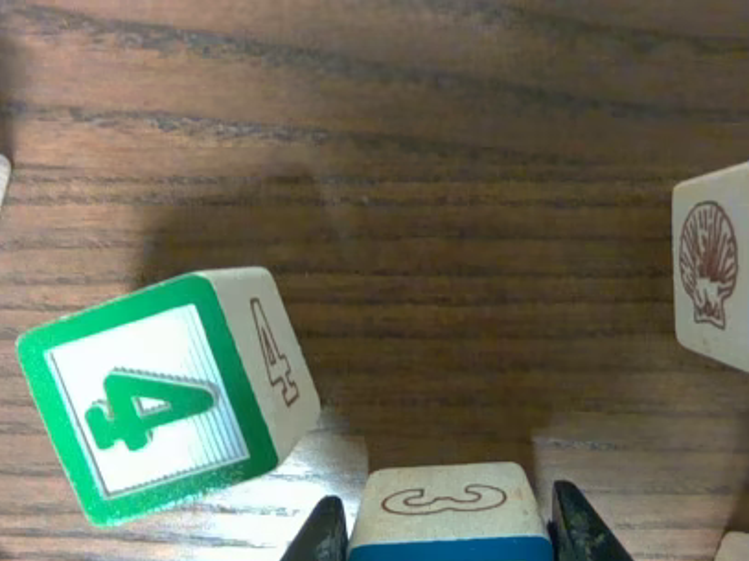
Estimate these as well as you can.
Query: Is a gripper opening of 3.8 inches too small to fit around the green-faced cube located at (173, 387)?
1) Yes 2) No
Result: 2
Query: Would the green-faced cube located at (173, 387) have to shift to the right or to the left to be centred horizontally in the shot?
1) left 2) right
Result: 2
